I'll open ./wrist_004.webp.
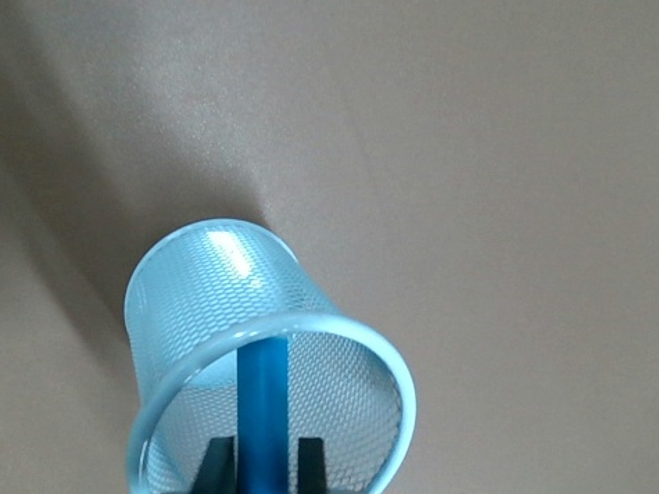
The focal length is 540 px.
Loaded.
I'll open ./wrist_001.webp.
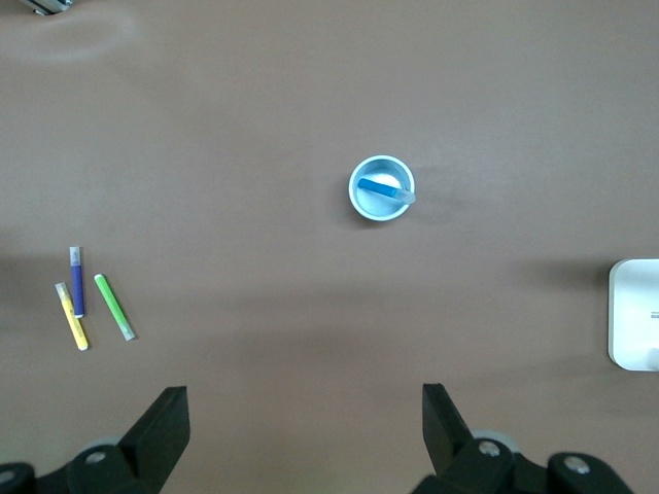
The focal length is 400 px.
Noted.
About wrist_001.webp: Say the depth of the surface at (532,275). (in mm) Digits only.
623
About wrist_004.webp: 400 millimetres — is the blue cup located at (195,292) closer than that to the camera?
yep
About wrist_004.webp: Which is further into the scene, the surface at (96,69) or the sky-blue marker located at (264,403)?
surface at (96,69)
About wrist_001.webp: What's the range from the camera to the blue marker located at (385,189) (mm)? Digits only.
579
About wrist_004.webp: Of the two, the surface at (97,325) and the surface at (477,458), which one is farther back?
surface at (477,458)
